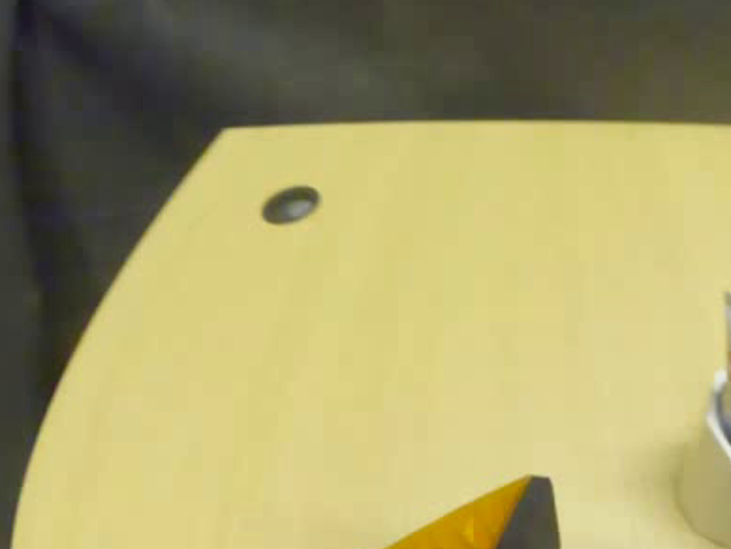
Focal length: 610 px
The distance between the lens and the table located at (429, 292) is 18 inches.
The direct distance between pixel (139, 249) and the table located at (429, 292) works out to 12 inches.
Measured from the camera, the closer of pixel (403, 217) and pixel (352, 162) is pixel (403, 217).
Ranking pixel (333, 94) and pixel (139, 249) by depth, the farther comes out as pixel (333, 94).
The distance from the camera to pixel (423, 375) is 16 inches.
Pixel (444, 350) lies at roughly 16 inches from the camera.
